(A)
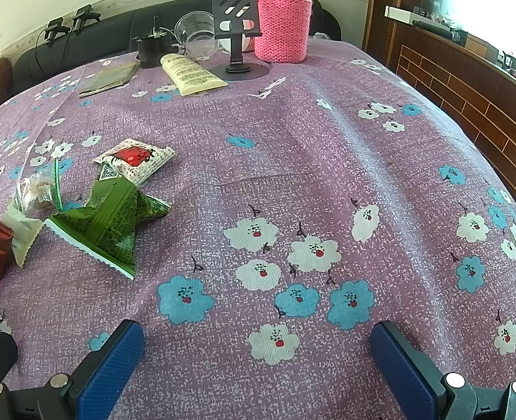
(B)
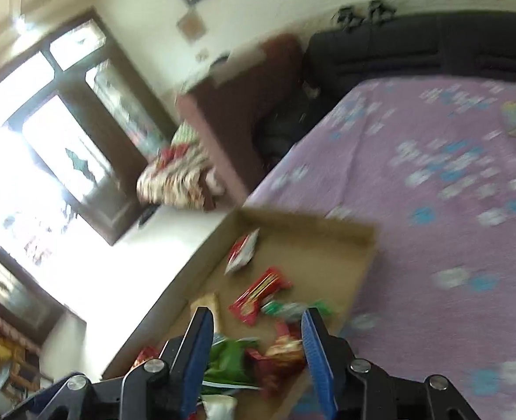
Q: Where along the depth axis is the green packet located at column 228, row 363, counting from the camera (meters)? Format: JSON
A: {"estimate_m": 0.199}
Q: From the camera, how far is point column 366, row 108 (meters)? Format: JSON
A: {"estimate_m": 0.509}
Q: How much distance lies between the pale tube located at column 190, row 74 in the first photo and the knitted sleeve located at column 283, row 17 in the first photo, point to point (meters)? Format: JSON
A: {"estimate_m": 0.150}
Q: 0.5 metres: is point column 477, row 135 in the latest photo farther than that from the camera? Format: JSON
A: {"estimate": false}
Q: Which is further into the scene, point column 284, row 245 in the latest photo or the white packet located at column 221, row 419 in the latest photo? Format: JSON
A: {"estimate": "point column 284, row 245 in the latest photo"}
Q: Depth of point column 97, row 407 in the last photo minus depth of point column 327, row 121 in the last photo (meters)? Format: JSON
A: {"estimate_m": -0.488}
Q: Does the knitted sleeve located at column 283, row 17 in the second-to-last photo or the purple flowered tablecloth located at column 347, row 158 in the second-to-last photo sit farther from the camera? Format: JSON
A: {"estimate": "knitted sleeve"}
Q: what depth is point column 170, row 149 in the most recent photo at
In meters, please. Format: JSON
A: {"estimate_m": 2.486}
